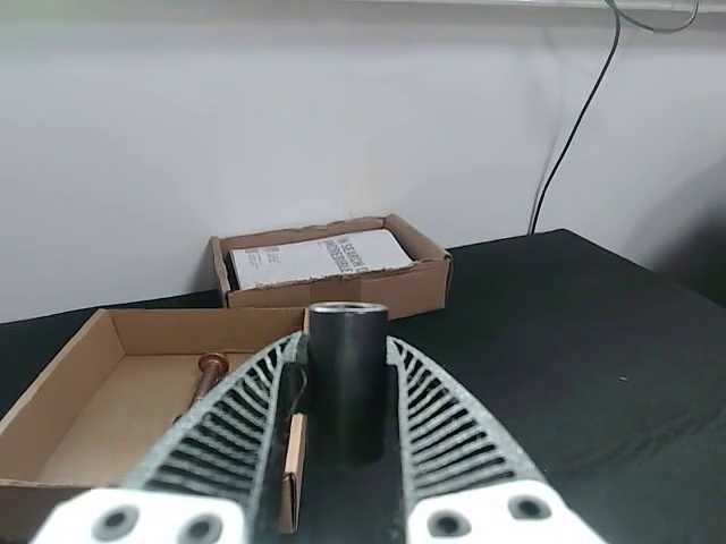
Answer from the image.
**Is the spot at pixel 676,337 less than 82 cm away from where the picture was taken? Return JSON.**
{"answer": true}

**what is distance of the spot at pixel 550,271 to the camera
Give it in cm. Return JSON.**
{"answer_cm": 50.8}

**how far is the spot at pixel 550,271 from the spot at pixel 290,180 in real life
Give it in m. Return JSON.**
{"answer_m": 0.267}

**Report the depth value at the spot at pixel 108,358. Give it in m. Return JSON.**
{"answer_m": 0.360}

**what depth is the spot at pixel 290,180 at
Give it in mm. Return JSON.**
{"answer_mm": 467}

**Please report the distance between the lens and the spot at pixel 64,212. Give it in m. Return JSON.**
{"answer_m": 0.411}

